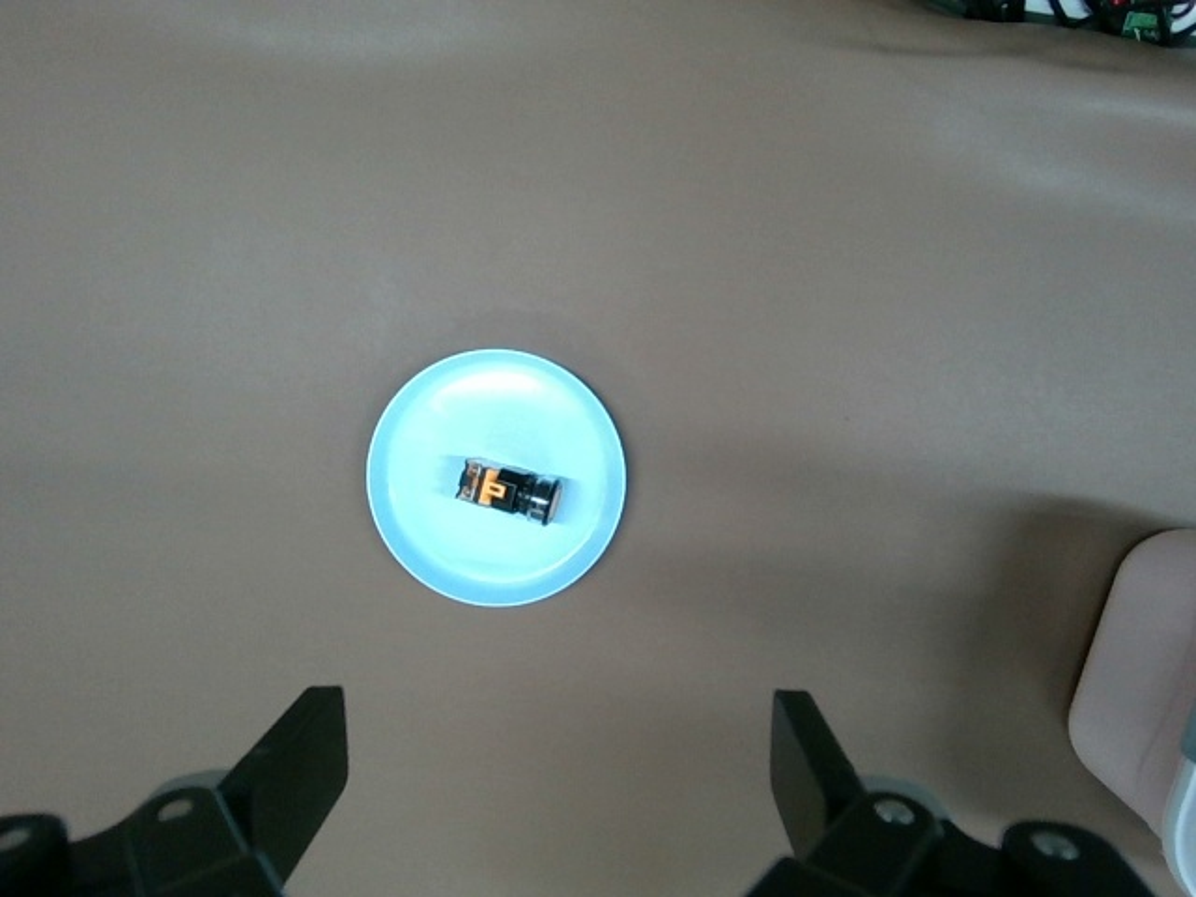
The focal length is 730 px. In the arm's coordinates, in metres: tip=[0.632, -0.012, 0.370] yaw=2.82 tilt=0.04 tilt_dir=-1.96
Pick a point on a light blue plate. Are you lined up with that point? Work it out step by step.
Light blue plate: at (505, 406)
Going straight down, the gripper lands at: (589, 515)
Gap right in the picture ≈ -0.060 m
Gap up in the picture ≈ 0.081 m
Picture right, in the arm's axes = (cos(yaw), sin(yaw)) = (cos(2.82), sin(2.82)) = (-0.949, 0.316)
Picture up, in the arm's axes = (-sin(yaw), cos(yaw)) = (-0.316, -0.949)
Move = gap right × picture right + gap up × picture up = -0.060 × (-0.949, 0.316) + 0.081 × (-0.316, -0.949) = (0.031, -0.096) m
Target = tip + move = (0.632, -0.012) + (0.031, -0.096) = (0.663, -0.108) m
Length of the move = √(0.031² + (-0.096)²) = 0.101 m
Lined up (within 0.02 m)? 0.101 ≥ 0.02, so no
